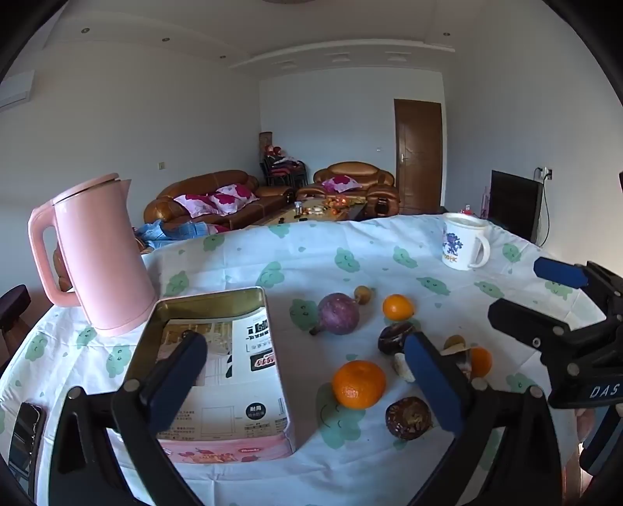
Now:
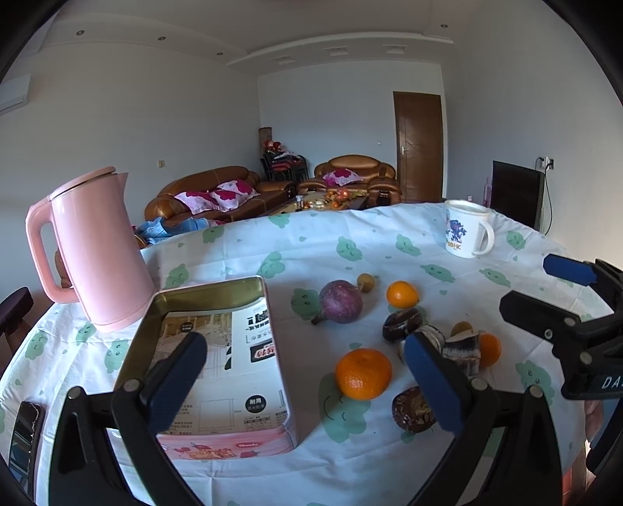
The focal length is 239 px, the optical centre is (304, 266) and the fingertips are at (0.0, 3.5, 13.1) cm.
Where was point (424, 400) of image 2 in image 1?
[419, 406]
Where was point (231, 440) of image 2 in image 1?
[233, 445]
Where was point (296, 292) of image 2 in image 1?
[295, 303]
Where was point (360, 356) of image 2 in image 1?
[356, 367]
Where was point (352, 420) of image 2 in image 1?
[348, 428]
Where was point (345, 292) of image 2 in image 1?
[342, 305]
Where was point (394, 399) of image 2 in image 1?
[387, 408]
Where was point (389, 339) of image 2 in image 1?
[385, 352]
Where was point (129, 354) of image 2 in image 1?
[132, 362]
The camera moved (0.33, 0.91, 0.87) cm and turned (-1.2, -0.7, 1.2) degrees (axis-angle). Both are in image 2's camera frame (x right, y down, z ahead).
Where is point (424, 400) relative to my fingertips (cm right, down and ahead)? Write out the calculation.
In image 1: (419, 406)
Lens distortion: too large to triangulate
Depth by eye ≈ 14.1 cm
Right of the camera ≈ 9.0 cm
Down from the camera ≈ 10.1 cm
Offset = (right, down, depth) − fingertips = (9.0, 10.1, 14.1) − (0.0, 3.5, 13.1) = (9.0, 6.6, 1.0) cm
Between the fingers? no
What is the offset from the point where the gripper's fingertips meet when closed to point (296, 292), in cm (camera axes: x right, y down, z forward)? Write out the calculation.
In image 1: (295, 303)
Lens distortion: small
With the camera's turn undone = (295, 303) rotated by (1.2, 0.7, -1.2) degrees = (299, 298)
Shift in y = 298 − 292 = 6 px, too small to triangulate
Depth by eye ≈ 33.3 cm
Right of the camera = (x − centre x) × depth ÷ focal length = (296 − 304) × 33.3 ÷ 239 = -1.1 cm
Down from the camera = (y − centre y) × depth ÷ focal length = (292 − 266) × 33.3 ÷ 239 = 3.6 cm
Offset = (right, down, depth) − fingertips = (-1.1, 3.6, 33.3) − (0.0, 3.5, 13.1) = (-1.1, 0.1, 20.2) cm
Between the fingers? no
